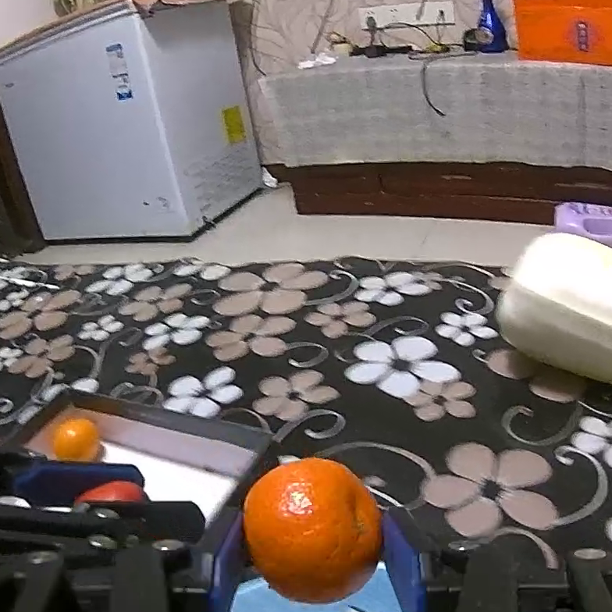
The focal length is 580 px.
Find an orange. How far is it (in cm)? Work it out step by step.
Pixel: (311, 521)
Endpoints: (296, 461), (331, 601)
Size in pixels = sqrt((331 - 296)^2 + (601 - 461)^2) = 144 px
Real size: about 3.4 cm
Distance = focal length * real size / size in pixels = 580 * 3.4 / 144 = 13.7 cm
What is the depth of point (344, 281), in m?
0.52
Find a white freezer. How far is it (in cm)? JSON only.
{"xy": [126, 108], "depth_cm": 170.2}
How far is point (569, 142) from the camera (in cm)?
142.6
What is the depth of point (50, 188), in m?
2.06
